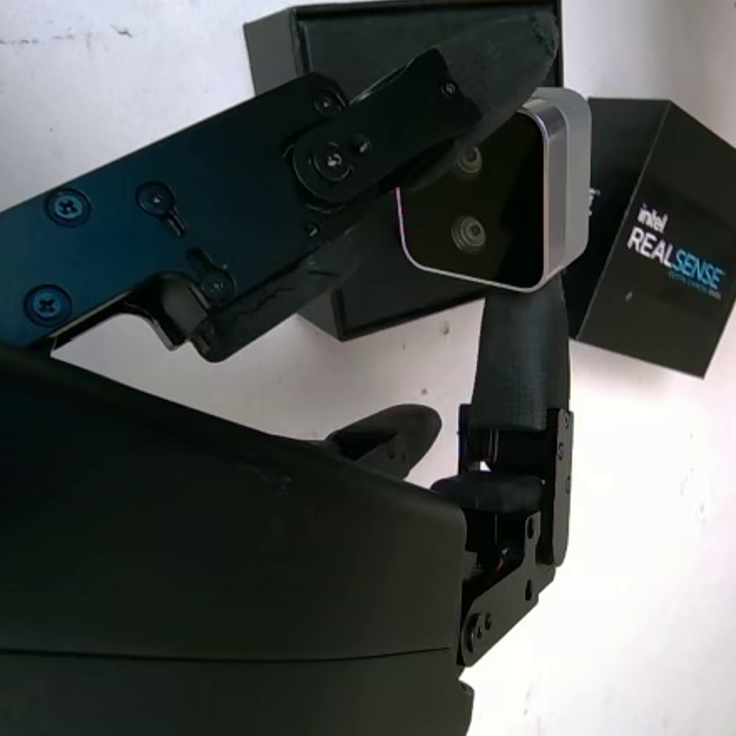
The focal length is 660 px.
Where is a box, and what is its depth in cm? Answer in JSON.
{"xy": [683, 204], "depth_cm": 25.4}
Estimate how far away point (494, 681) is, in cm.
33.7
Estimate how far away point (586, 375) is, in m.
0.31
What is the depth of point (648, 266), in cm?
25.5
